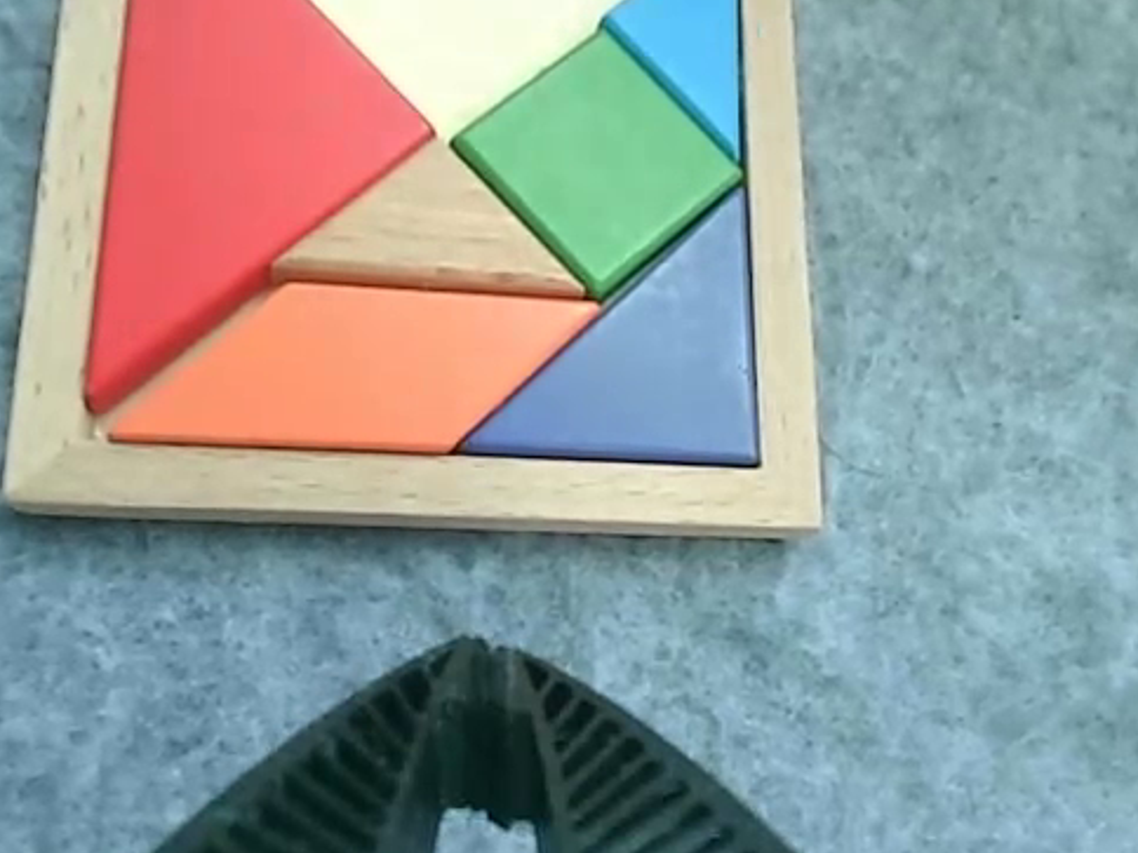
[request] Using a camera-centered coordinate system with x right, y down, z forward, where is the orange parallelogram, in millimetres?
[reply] (-32, -16, 163)
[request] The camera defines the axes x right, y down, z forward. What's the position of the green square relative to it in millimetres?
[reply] (6, -52, 178)
